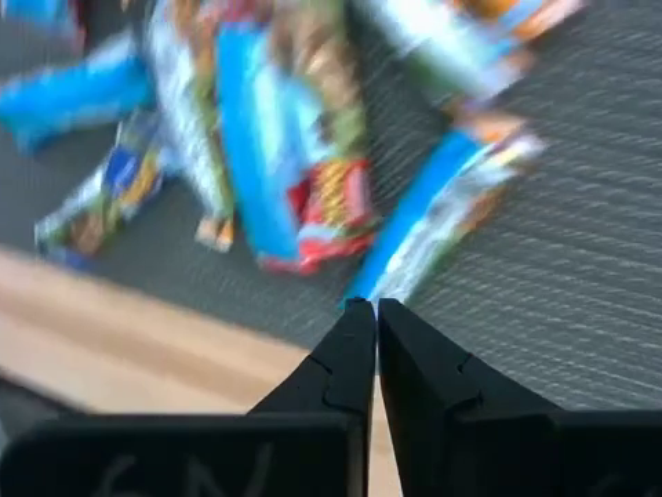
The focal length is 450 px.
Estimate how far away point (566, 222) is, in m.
0.196
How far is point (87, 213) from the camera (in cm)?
25.9
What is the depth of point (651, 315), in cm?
19.8
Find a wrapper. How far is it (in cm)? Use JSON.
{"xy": [486, 152], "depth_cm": 17.6}
